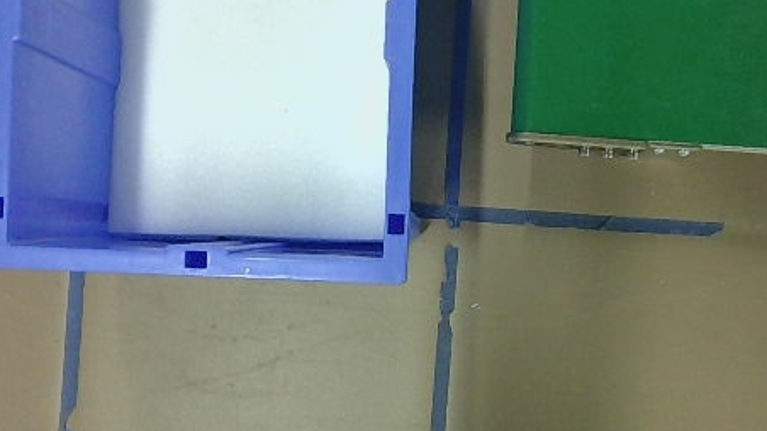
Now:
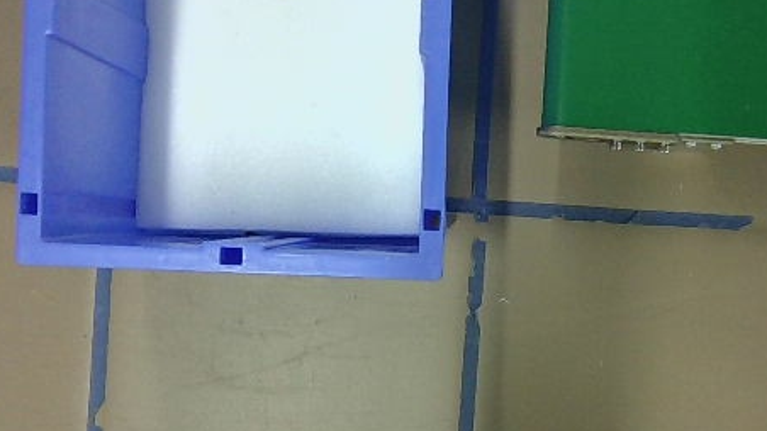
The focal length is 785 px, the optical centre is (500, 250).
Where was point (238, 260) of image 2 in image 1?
[202, 263]
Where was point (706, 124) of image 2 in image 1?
[673, 131]
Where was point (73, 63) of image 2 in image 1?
[42, 68]
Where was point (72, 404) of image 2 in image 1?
[44, 408]
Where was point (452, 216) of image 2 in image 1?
[424, 222]
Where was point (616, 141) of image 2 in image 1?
[585, 147]
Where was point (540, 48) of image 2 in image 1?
[512, 55]
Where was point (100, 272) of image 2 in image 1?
[73, 276]
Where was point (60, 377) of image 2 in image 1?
[32, 381]
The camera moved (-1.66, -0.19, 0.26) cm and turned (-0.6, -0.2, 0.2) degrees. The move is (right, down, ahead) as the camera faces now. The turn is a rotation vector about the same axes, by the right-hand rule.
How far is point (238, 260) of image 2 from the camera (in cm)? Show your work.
Same point in image 1: (202, 263)
Lens distortion: small
Without the rotation = (202, 263) rotated by (0.6, 0.2, -0.2) degrees = (205, 256)
Shift in x = 205 - 238 = -33 px
Pixels from centre = 205 - 500 = -295 px
Depth = (focal length * move right - pixels from centre * move ahead) / shift = (785 * (-1.66) - (-295) * 0.26) / (-33) = (-1303.1 - (-76.7)) / (-33) = -1226.4 / (-33) = 37.2 cm
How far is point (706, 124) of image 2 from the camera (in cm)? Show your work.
Same point in image 1: (673, 131)
Lens distortion: small
Without the rotation = (673, 131) rotated by (0.6, 0.2, -0.2) degrees = (676, 122)
Shift in x = 676 - 706 = -30 px
Pixels from centre = 676 - 500 = 176 px
Depth = (focal length * move right - pixels from centre * move ahead) / shift = (785 * (-1.66) - 176 * 0.26) / (-30) = (-1303.1 - 45.76) / (-30) = -1348.86 / (-30) = 45.0 cm
